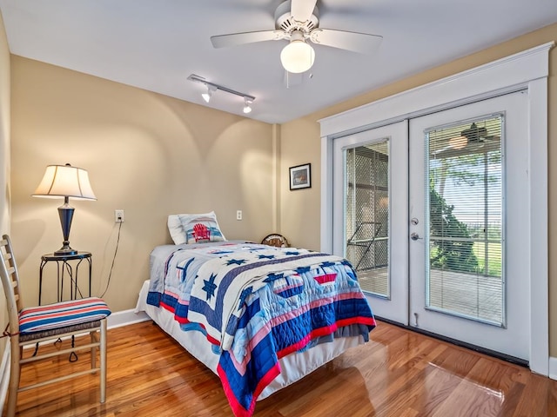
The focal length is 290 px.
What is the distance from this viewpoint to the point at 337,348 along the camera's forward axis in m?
1.98

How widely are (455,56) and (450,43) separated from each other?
217 millimetres

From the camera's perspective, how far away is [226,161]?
357cm

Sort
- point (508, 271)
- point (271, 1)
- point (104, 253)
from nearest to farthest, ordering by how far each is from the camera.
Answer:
point (271, 1) < point (508, 271) < point (104, 253)

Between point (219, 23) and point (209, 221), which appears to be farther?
point (209, 221)

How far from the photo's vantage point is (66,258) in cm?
217

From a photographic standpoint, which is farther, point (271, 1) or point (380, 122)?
point (380, 122)

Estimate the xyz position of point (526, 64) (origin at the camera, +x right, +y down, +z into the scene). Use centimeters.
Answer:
(172, -100, 203)

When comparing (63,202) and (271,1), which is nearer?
(271,1)

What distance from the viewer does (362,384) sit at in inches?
72.4

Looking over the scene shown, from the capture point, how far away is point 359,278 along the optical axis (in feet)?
10.3

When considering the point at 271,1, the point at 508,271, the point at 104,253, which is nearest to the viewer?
the point at 271,1

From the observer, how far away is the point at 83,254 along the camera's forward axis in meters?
2.28

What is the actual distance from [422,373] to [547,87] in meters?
2.09

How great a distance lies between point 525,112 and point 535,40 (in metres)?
0.48

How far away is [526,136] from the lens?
208 cm

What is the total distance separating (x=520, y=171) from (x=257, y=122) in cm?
283

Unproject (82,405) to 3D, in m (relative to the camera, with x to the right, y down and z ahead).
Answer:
(-1.10, 1.10, 1.64)

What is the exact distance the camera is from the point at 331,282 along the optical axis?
196 centimetres

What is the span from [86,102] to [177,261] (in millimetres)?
1682

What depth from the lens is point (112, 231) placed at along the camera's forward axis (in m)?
2.76

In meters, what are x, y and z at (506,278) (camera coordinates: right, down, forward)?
(1.68, 0.52, 2.17)

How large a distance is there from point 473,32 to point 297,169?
219 centimetres
